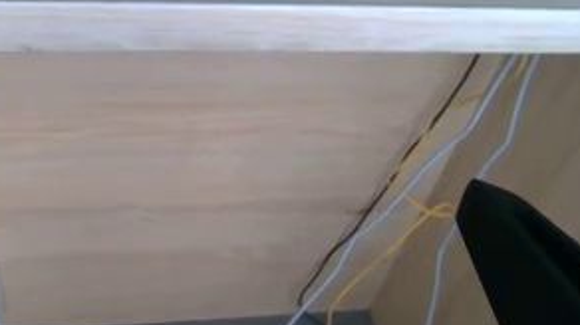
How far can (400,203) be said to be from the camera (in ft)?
3.61

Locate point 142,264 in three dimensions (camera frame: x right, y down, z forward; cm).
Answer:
(-24.0, 16.9, 106.2)

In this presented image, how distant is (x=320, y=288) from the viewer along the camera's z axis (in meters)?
1.22

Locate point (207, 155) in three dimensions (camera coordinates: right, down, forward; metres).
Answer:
(-0.116, -0.008, 0.937)

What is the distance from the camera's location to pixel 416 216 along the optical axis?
1135 millimetres

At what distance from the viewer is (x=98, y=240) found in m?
0.99

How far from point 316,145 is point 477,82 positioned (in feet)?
0.73

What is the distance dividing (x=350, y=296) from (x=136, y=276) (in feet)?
1.37

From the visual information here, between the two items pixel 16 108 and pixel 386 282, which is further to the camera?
pixel 386 282

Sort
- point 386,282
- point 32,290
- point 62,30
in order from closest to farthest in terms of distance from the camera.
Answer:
point 62,30 < point 32,290 < point 386,282

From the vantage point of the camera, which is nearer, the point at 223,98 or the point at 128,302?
the point at 223,98

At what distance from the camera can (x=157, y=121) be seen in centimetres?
87.2

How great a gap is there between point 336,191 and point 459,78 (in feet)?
0.78

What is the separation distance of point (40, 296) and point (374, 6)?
37.84 inches

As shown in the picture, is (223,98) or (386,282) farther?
(386,282)

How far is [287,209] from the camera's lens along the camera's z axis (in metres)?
1.06

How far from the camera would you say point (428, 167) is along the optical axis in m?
1.05

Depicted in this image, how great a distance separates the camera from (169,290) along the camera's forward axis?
1131 millimetres

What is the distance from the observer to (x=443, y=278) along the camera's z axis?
3.578 ft

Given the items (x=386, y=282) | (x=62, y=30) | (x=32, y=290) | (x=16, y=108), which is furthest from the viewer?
(x=386, y=282)

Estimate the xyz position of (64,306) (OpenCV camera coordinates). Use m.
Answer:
(-0.385, 0.248, 1.088)

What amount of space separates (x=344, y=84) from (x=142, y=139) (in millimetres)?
276

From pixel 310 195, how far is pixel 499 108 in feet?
0.94
